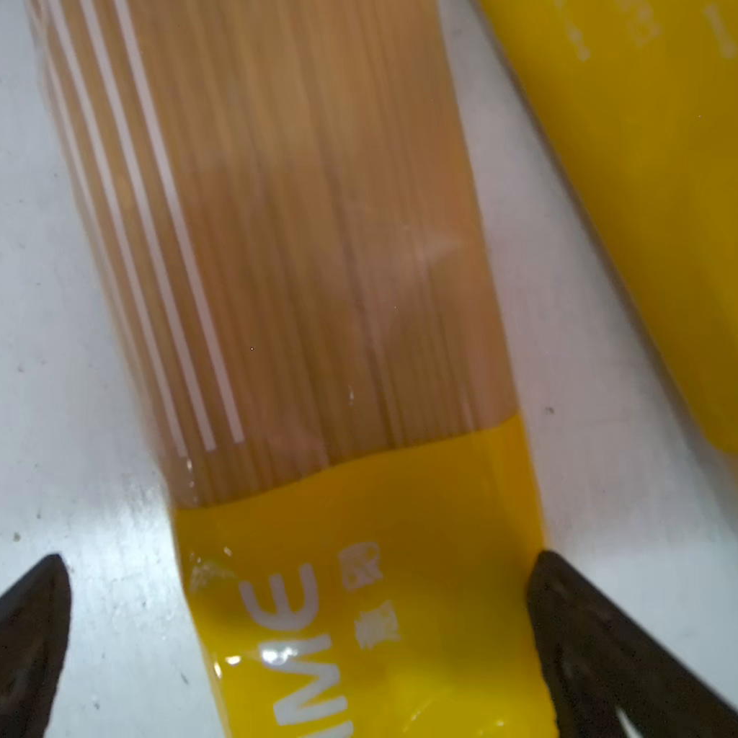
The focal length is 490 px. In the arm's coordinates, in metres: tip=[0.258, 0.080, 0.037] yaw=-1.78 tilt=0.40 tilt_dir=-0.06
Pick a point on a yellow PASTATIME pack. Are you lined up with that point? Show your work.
Yellow PASTATIME pack: pixel (354, 580)
Going straight down, the gripper lands at: (300, 581)
Error right in the picture: about 0.011 m
Error up in the picture: about 0.001 m
Picture right, in the arm's axes = (cos(yaw), sin(yaw)) = (cos(-1.78), sin(-1.78)) = (-0.208, -0.978)
Picture up, in the arm's axes = (-sin(yaw), cos(yaw)) = (0.978, -0.208)
Move = error right * picture right + error up * picture up = 0.011 * (-0.208, -0.978) + 0.001 * (0.978, -0.208) = (-0.001, -0.011) m
New position = tip + move = (0.258, 0.080) + (-0.001, -0.011) = (0.257, 0.069) m
Distance to move = sqrt((-0.001)^2 + (-0.011)^2) = 0.011 m
Lined up (within 0.02 m)? 0.011 < 0.02, so yes
